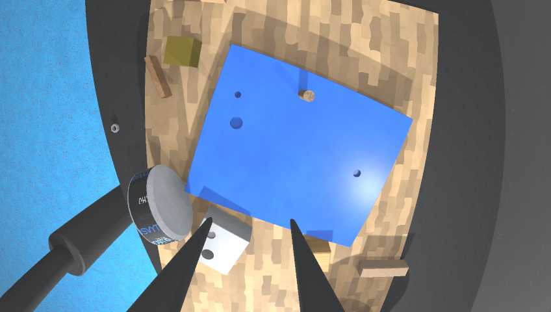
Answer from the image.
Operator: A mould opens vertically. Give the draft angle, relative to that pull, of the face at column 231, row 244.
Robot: 90 deg
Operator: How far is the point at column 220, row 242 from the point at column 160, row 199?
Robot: 3 inches
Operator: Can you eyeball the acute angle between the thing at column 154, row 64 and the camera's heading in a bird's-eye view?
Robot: 26 deg
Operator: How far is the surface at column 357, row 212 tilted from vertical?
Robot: 90 deg
